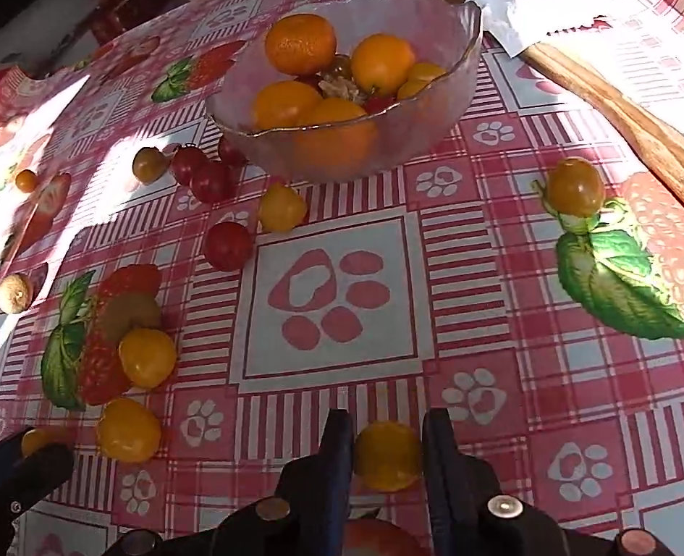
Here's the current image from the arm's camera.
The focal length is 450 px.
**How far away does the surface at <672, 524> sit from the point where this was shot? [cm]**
8.7 cm

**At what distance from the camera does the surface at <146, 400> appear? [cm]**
16.6 cm

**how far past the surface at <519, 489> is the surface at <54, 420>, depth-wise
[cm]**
6.7 cm

